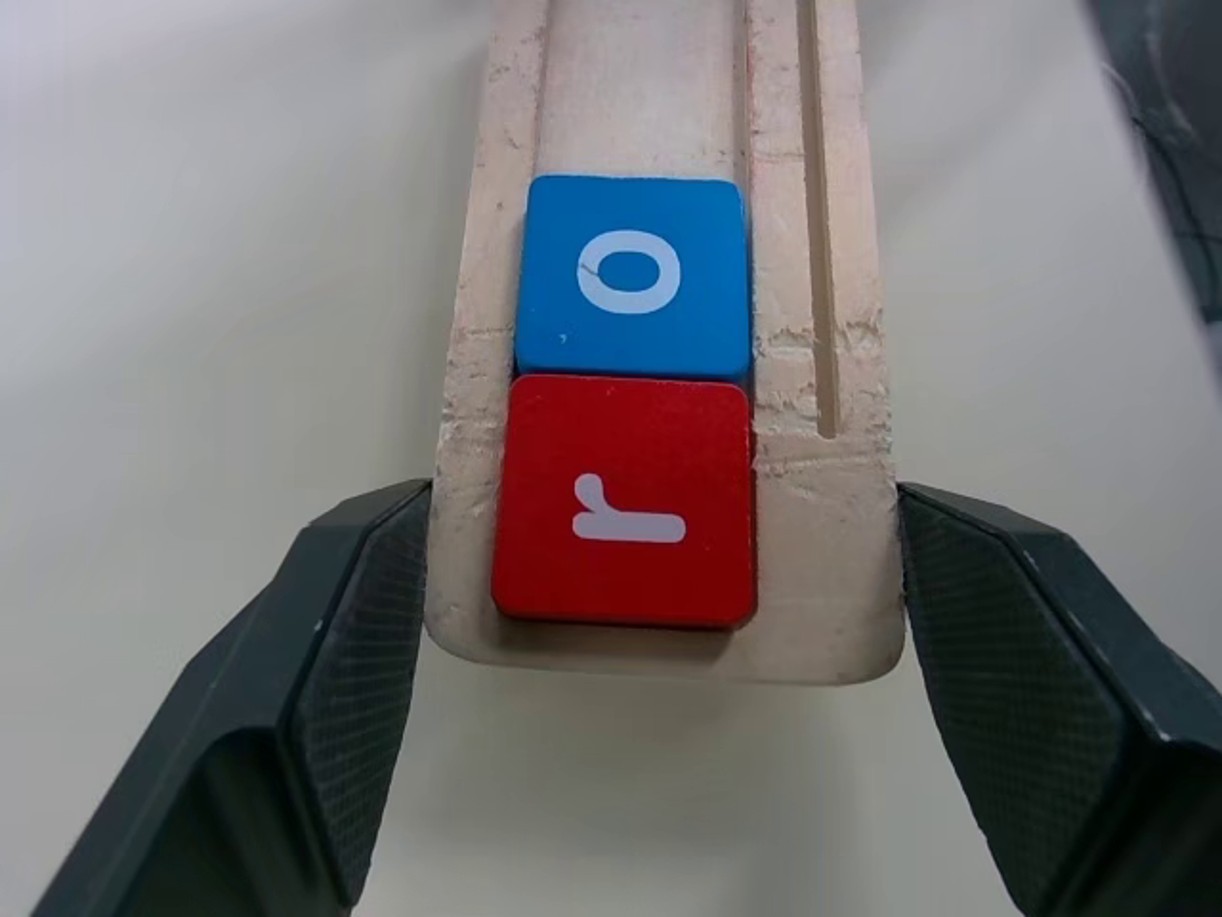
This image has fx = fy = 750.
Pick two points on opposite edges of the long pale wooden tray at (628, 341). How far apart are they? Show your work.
True size ≈ 6.0 cm
Edge pixels: (451, 341), (881, 341)
Size in pixels = 881 - 451 = 430 px
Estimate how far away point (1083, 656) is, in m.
0.062
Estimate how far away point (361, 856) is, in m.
0.073
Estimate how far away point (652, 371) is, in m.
0.097
